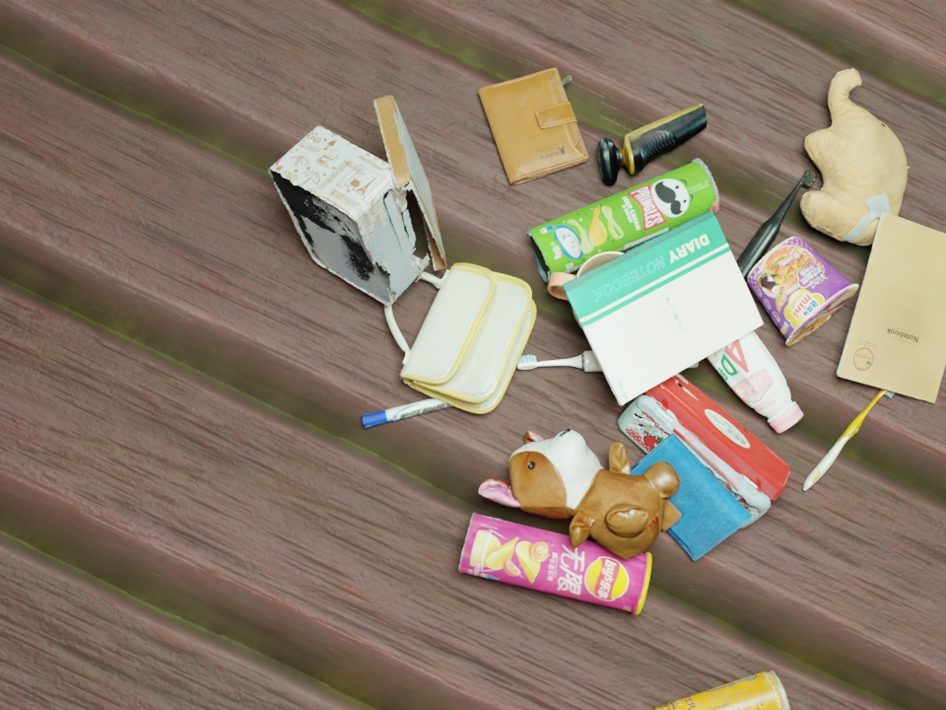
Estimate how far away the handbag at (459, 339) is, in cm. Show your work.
Edge pixels: (487, 268), (446, 402)
True span across the view ≈ 16.5 cm
Span in pixels = √((487 - 446)² + (402 - 268)²) = 140 px
Focal length ≈ 900 px
Depth = focal length · true span / span in pixels = 900 · 16.5 / 140 = 106.1 cm
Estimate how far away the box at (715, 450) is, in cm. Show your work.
Edge pixels: (638, 396), (771, 502)
True span across the view ≈ 20.3 cm
Span in pixels = √((771 - 638)² + (502 - 396)²) = 170 px
Depth = focal length · true span / span in pixels = 900 · 20.3 / 170 = 107.5 cm
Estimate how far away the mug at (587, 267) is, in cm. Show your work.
Edge pixels: (558, 299), (614, 250)
True span across the view ≈ 8.8 cm
Span in pixels = √((614 - 558)² + (299 - 250)²) = 74 px
Depth = focal length · true span / span in pixels = 900 · 8.8 / 74 = 107.0 cm
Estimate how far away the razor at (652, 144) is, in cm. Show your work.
Edge pixels: (599, 166), (707, 118)
True span across the view ≈ 15.1 cm
Span in pixels = √((707 - 599)² + (166 - 118)²) = 118 px
Depth = focal length · true span / span in pixels = 900 · 15.1 / 118 = 115.2 cm
